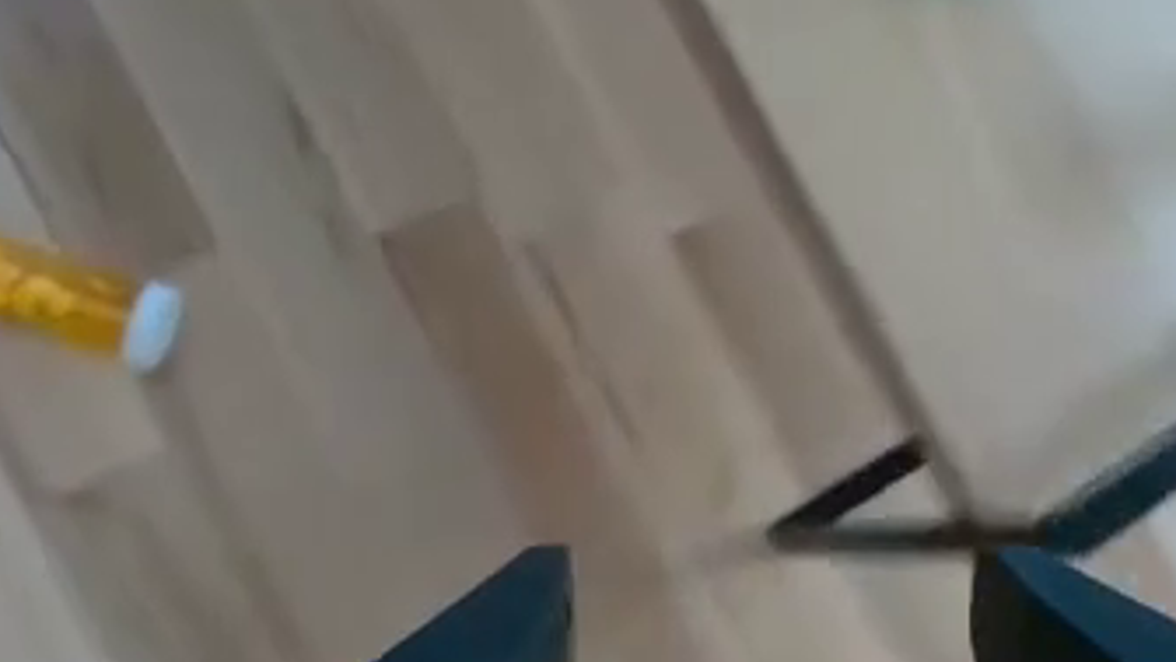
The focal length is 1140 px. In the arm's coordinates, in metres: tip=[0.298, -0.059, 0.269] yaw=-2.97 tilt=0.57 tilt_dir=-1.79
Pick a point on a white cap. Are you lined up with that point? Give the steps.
White cap: at (152, 327)
Going straight down, the gripper lands at: (512, 579)
Gap right in the image: about -0.116 m
Gap up in the image: about 0.077 m
Image right, in the arm's axes = (cos(yaw), sin(yaw)) = (cos(-2.97), sin(-2.97)) = (-0.985, -0.171)
Image up, in the arm's axes = (-sin(yaw), cos(yaw)) = (0.171, -0.985)
Move = gap right * image right + gap up * image up = -0.116 * (-0.985, -0.171) + 0.077 * (0.171, -0.985) = (0.127, -0.056) m
New position = tip + move = (0.298, -0.059) + (0.127, -0.056) = (0.425, -0.115) m
Distance to move = sqrt(0.127^2 + (-0.056)^2) = 0.139 m
Lined up (within 0.02 m)? 0.139 >= 0.02, so no
